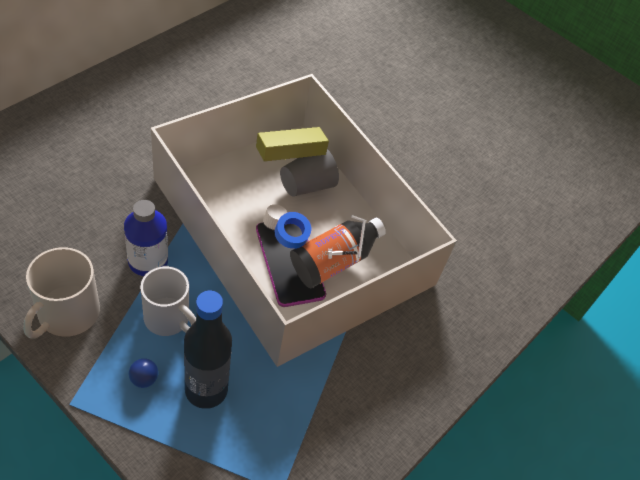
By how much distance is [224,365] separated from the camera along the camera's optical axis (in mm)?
964

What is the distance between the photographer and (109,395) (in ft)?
3.401

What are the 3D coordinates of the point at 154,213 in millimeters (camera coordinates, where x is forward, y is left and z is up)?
(1078, 235, 38)

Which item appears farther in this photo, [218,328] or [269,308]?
[269,308]

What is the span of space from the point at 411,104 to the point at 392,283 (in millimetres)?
495

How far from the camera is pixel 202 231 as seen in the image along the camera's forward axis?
1153 mm

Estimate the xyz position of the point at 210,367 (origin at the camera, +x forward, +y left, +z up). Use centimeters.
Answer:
(94.7, 13.7, -15.9)

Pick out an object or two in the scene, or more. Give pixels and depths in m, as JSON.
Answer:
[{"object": "bottle", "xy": [337, 239], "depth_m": 1.142}, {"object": "block", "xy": [291, 144], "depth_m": 1.210}]

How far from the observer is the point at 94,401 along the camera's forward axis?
102.9 cm

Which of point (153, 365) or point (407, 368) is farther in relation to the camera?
point (407, 368)

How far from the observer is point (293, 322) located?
3.313 feet

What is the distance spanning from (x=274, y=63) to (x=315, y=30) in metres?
0.141

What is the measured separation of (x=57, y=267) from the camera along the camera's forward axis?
1.085m

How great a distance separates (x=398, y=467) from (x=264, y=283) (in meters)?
0.340

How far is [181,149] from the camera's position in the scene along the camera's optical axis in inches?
49.22

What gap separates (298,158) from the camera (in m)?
1.258

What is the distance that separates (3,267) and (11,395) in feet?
2.464

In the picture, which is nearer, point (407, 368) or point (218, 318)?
point (218, 318)
